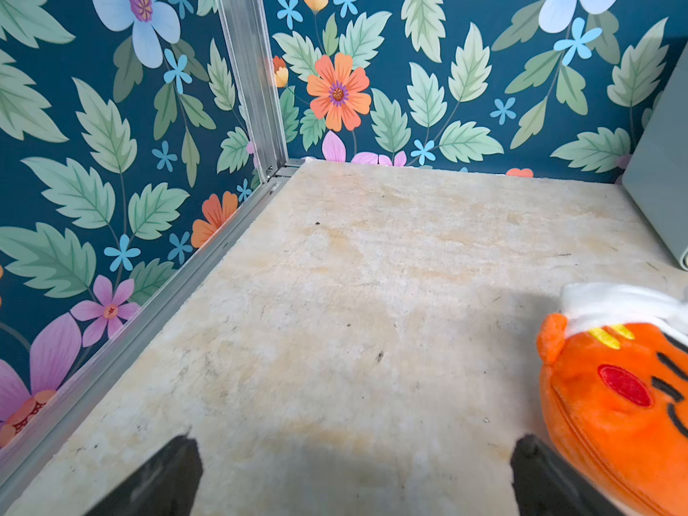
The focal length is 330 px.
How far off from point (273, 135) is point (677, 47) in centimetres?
46.8

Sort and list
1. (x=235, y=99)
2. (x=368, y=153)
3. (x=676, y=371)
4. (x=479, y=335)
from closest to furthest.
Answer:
(x=676, y=371) < (x=479, y=335) < (x=235, y=99) < (x=368, y=153)

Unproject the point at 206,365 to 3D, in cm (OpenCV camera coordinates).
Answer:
(-9.9, 7.3, 24.3)

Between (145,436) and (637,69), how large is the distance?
1.742ft

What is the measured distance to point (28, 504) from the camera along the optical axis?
0.187 metres

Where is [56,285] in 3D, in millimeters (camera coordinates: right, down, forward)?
(-227, 21, 272)

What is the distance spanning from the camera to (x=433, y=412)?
19.3cm

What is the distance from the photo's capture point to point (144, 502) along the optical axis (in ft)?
0.244

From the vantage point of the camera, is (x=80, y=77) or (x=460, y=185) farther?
(x=460, y=185)

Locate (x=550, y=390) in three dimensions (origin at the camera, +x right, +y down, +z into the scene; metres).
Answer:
(0.101, 0.061, 0.154)

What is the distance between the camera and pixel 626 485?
0.408 feet

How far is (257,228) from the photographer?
15.11 inches

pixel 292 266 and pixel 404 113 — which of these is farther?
pixel 404 113

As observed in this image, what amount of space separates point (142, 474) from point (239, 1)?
0.460m

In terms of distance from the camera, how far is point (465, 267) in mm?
285

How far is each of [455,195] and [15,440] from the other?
1.438 feet

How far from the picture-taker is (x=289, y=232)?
1.207 feet

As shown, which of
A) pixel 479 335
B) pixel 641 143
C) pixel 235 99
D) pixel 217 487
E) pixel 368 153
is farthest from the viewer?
pixel 368 153

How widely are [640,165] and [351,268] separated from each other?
32.8 centimetres

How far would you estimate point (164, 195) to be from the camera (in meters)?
0.353

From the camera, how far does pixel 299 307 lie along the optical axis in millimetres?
273

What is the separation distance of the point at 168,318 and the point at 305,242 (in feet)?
0.458
